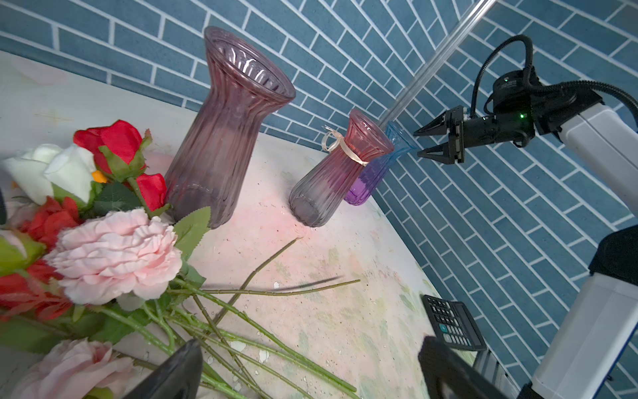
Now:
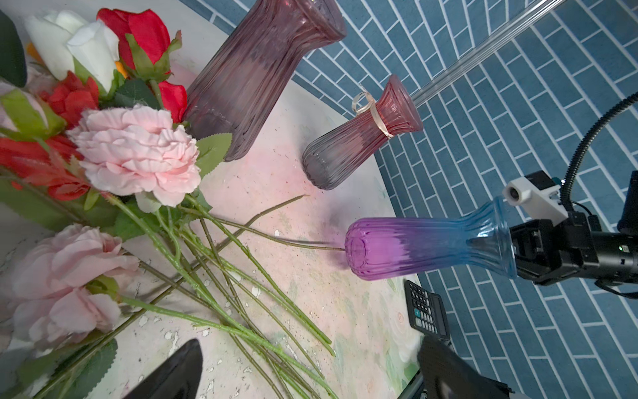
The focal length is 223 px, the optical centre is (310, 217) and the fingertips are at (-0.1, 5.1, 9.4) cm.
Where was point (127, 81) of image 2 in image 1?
[105, 187]
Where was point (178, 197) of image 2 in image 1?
[160, 287]
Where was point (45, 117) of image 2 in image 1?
[24, 248]
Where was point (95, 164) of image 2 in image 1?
[74, 279]
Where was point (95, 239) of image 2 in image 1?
[83, 352]
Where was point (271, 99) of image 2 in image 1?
[242, 164]
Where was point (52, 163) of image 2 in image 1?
[31, 291]
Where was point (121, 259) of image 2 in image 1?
[112, 365]
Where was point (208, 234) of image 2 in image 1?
[203, 308]
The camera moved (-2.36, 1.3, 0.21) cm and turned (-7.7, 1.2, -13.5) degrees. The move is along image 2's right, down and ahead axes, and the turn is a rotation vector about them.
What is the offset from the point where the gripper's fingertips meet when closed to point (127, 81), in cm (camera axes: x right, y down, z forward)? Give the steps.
Same point in image 1: (105, 187)
Lens distortion: small
Corrected for the turn = (105, 187) rotated by (7.7, -1.2, 13.5) degrees = (104, 104)
Disparity in x = 104 - 127 = -23 px
Pixels from centre = 104 - 310 = -206 px
Depth = (focal length * move right - pixels from centre * move ahead) / disparity = (223 * (-2.36) - (-206) * 0.21) / (-23) = (-526.28 - (-43.26)) / (-23) = -483.02 / (-23) = 21.0 cm
Right of the camera ≈ -17.2 cm
Down from the camera ≈ -12.1 cm
Offset = (right, down, depth) - fingertips = (-17.2, -12.1, 21.0) - (-0.1, 5.1, 9.4) = (-17.1, -17.2, 11.6) cm
Is that point where the fingertips would close? no
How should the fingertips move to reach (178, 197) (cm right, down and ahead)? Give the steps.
Same point in image 1: (160, 287)
Lens distortion: small
Corrected for the turn = (160, 287) rotated by (7.7, -1.2, 13.5) degrees = (148, 220)
Disparity in x = 148 - 178 = -30 px
Pixels from centre = 148 - 310 = -162 px
Depth = (focal length * move right - pixels from centre * move ahead) / disparity = (223 * (-2.36) - (-162) * 0.21) / (-30) = (-526.28 - (-34.02)) / (-30) = -492.26 / (-30) = 16.4 cm
Right of the camera = (x - centre x) * depth / focal length = (178 - 310) * 16.4 / 223 = -9.7 cm
Down from the camera = (y - centre y) * depth / focal length = (197 - 217) * 16.4 / 223 = -1.5 cm
Offset = (right, down, depth) - fingertips = (-9.7, -1.5, 16.4) - (-0.1, 5.1, 9.4) = (-9.6, -6.6, 7.0) cm
Is that point where the fingertips would close? no
